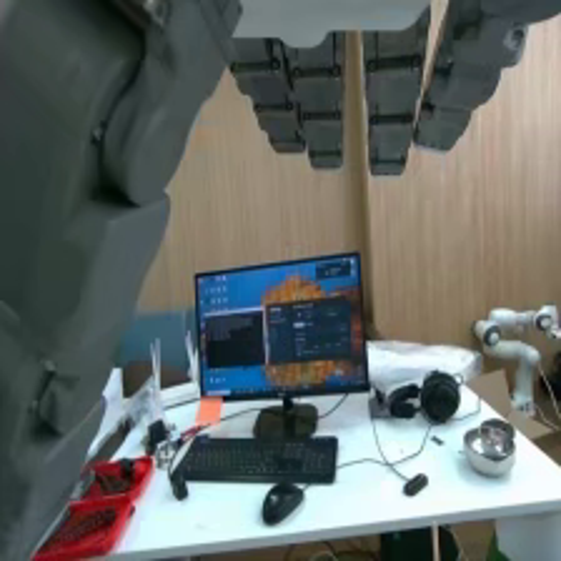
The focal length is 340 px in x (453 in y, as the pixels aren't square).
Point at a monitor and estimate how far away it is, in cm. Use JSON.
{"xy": [286, 329], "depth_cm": 107.9}
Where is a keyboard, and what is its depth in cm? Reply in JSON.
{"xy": [241, 459], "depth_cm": 94.0}
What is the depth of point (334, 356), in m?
1.05
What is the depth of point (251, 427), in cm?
111.2
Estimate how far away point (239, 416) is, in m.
1.18
